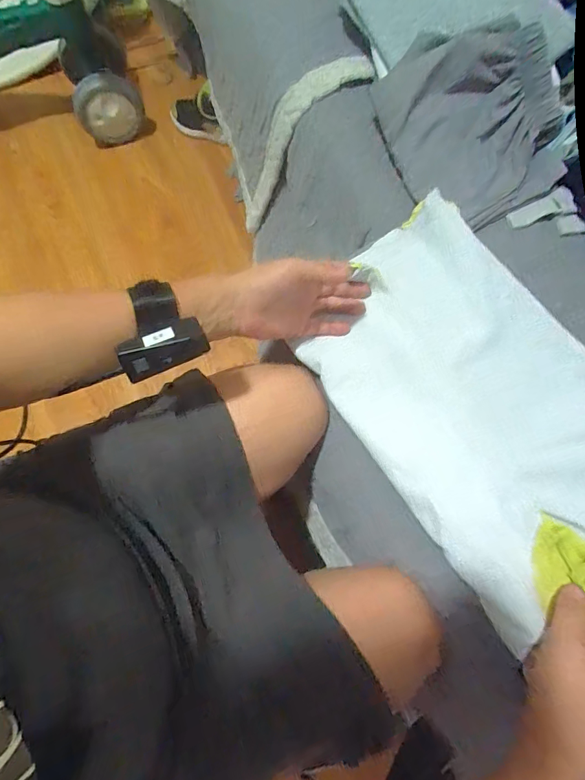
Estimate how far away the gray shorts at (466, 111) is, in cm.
48.6
